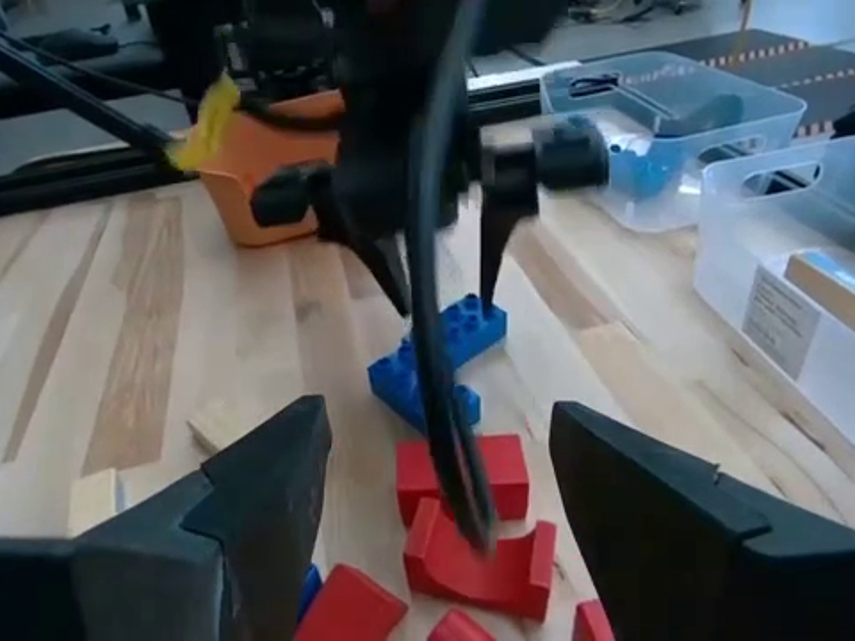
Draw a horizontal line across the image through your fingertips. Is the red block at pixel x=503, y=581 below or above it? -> below
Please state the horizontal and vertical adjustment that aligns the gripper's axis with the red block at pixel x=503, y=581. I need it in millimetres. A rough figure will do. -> right by 35 mm, then down by 133 mm
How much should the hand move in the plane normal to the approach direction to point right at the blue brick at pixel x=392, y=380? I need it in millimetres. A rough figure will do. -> left by 13 mm, then down by 92 mm
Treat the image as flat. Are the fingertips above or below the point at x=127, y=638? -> above
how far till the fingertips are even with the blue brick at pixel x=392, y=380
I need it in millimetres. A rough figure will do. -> 210 mm
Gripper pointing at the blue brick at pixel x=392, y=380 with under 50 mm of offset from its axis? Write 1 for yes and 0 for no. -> 0
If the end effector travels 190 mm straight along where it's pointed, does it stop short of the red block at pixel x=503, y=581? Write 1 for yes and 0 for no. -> 0
